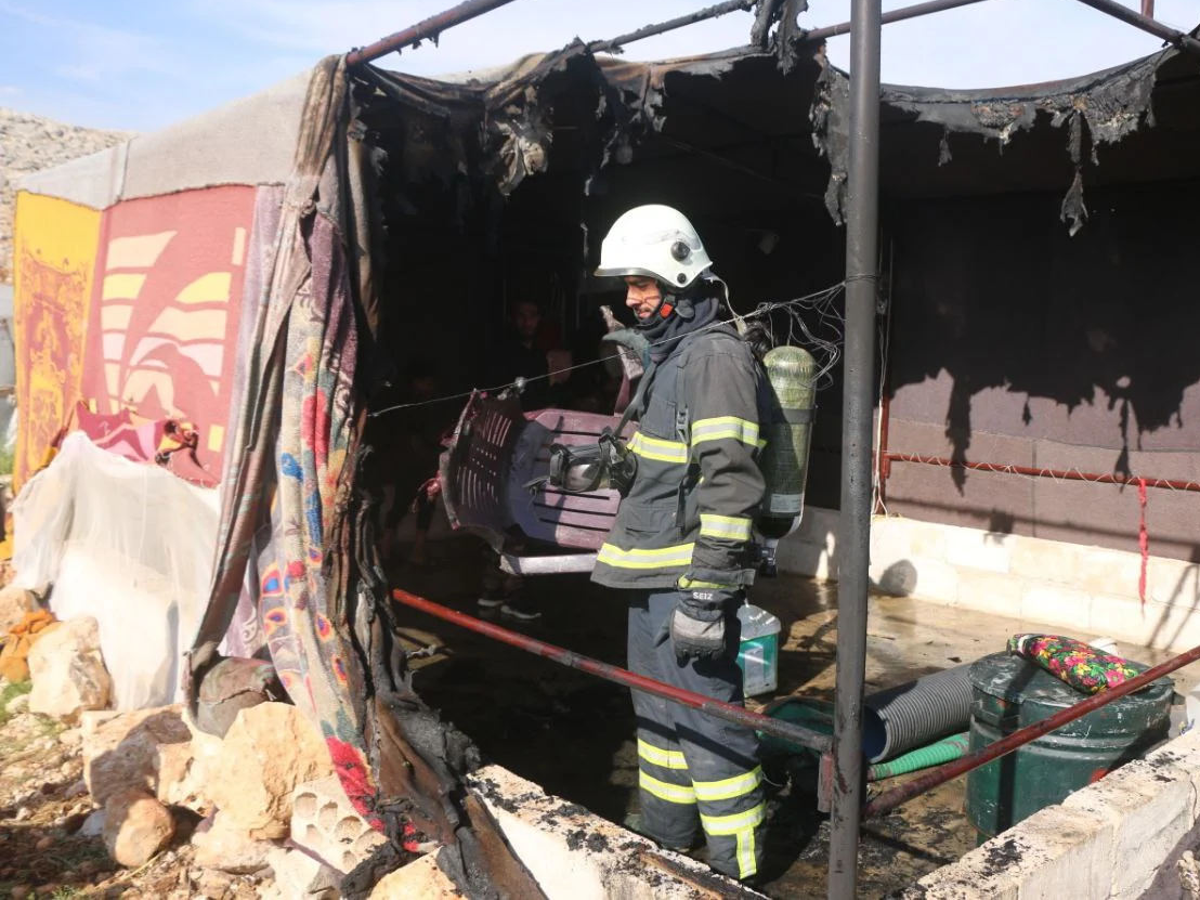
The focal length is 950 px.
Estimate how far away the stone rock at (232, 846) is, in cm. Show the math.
Opposite edges: (198, 826), (264, 869)
Actual size ≈ 30.8 cm
Size in pixels = √((264 − 198)² + (869 − 826)²) = 79 px
Distance from the camera = focal length × actual size ÷ size in pixels = 950 × 30.8 ÷ 79 = 370.4 cm
